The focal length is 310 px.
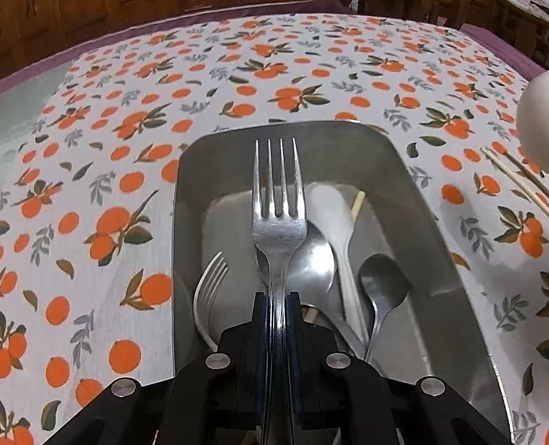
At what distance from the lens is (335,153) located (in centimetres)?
19.4

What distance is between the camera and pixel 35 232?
198 millimetres

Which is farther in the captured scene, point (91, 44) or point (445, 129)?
point (91, 44)

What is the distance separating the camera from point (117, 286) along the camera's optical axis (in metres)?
0.17

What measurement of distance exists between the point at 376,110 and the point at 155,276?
251 millimetres

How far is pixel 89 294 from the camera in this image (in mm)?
169

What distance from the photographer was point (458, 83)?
33.6cm

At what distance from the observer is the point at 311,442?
120mm

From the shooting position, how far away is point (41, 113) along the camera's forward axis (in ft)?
1.05

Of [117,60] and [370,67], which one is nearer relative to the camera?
[370,67]

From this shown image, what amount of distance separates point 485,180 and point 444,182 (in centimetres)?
4.9

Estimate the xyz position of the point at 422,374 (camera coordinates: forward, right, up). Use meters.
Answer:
(0.137, 0.080, -0.083)

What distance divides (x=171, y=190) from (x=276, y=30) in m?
0.37

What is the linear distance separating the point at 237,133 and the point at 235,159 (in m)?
0.02

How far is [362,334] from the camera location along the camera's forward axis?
150 mm

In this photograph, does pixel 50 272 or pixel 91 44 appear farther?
pixel 91 44

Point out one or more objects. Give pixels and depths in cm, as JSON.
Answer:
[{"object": "steel spoon", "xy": [382, 285], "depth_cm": 16.6}, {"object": "smaller fork", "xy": [211, 280], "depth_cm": 15.7}, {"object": "white spoon", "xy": [335, 216], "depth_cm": 18.9}, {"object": "metal tray", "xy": [422, 206], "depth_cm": 14.1}]

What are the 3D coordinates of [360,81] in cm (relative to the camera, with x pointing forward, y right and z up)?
(31.7, 10.0, 16.4)
